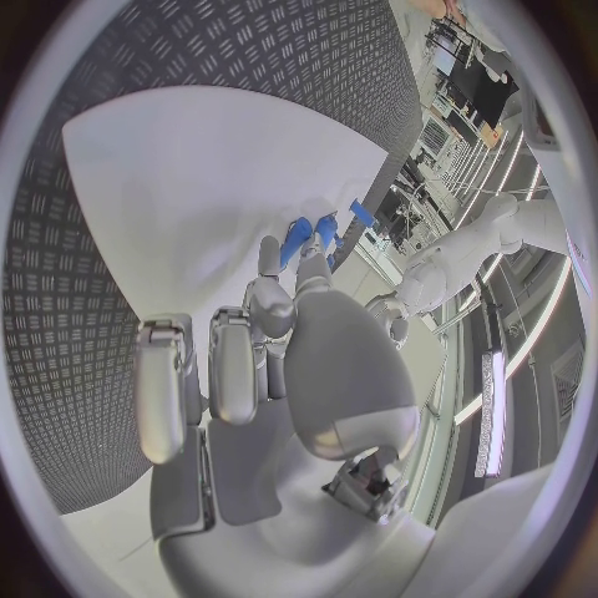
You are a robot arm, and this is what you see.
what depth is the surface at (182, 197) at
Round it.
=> 6 centimetres.
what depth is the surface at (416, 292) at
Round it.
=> 29 centimetres.
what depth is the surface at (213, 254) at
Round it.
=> 10 centimetres.
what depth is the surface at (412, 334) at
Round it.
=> 107 centimetres.
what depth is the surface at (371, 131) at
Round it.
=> 16 centimetres.
